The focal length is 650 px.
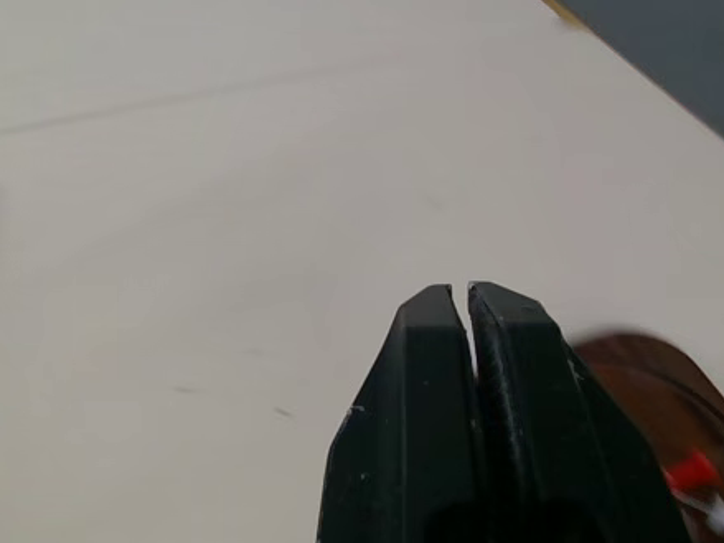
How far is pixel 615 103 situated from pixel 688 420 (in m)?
0.193

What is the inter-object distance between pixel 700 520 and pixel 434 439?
12.8 cm

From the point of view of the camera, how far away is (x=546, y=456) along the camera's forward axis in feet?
0.205

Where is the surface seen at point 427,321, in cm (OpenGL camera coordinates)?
(0.8, -0.6, -7.7)

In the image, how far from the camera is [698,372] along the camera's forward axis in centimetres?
18.6

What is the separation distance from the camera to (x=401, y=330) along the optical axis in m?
0.076

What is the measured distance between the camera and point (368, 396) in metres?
0.076

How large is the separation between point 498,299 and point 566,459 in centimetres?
2.6

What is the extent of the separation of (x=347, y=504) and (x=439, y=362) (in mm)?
18

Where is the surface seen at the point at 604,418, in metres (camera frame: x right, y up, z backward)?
(0.026, -0.016, -0.069)

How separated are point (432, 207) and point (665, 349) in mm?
110

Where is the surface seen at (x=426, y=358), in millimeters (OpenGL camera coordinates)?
(7, -10, -71)

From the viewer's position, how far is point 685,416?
0.579 ft

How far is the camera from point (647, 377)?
0.611 ft

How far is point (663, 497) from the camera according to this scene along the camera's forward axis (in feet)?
0.201

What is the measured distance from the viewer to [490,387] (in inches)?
2.92

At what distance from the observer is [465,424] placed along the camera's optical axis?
0.066m
